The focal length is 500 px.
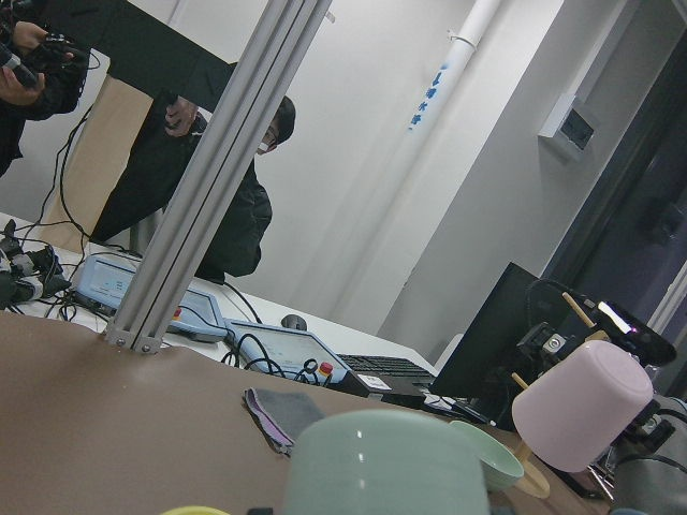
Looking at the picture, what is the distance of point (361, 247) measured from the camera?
2730 mm

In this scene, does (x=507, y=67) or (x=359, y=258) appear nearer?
(x=507, y=67)

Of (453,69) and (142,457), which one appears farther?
(453,69)

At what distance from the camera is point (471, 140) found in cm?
246.7

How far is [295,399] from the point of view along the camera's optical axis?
731mm

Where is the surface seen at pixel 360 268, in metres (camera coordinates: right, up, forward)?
(0.089, -0.046, 2.756)

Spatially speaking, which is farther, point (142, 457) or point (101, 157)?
point (101, 157)

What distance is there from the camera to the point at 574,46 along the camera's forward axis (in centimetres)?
247.5

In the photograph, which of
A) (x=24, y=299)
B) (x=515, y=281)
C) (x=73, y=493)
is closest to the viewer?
(x=73, y=493)

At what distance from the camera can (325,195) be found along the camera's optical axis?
2.85 meters

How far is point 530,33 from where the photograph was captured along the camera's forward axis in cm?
240.8

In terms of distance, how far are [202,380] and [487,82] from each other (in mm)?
2310

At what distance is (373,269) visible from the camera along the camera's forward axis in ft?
8.81

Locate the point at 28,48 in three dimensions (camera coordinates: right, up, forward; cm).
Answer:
(-78.5, 52.7, 123.4)

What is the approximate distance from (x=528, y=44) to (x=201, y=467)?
97.97 inches

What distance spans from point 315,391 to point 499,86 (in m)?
2.11

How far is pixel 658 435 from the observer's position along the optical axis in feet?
1.54

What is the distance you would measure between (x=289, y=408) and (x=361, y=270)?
206.5 centimetres

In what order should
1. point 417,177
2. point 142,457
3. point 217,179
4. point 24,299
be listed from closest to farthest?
point 142,457 → point 217,179 → point 24,299 → point 417,177

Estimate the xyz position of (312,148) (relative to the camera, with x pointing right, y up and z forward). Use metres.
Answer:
(-0.169, 0.609, 2.716)

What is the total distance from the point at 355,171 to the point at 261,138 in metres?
2.29

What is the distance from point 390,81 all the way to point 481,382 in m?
2.08

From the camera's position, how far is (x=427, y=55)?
281.4 cm
